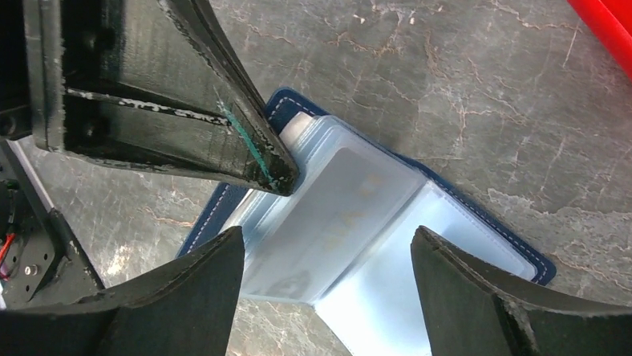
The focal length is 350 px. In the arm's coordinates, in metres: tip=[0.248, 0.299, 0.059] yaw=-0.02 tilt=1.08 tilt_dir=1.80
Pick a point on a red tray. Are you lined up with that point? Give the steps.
Red tray: at (631, 24)
Spot straight below the gripper: (340, 233)
Offset right in the image ≈ 0.115 m
Offset up in the image ≈ 0.073 m
Image right, in the arm's axes = (cos(yaw), sin(yaw)) = (cos(-0.02), sin(-0.02)) = (1.000, -0.020)
Image up, in the arm's axes = (-sin(yaw), cos(yaw)) = (0.020, 1.000)
Move = offset right × image right + offset up × image up = 0.115 × (1.000, -0.020) + 0.073 × (0.020, 1.000) = (0.116, 0.071) m
Goal = tip + move = (0.248, 0.299) + (0.116, 0.071) = (0.364, 0.370) m
Length of the move = √(0.116² + 0.071²) = 0.136 m
Lined up (within 0.02 m)? 0.136 ≥ 0.02, so no
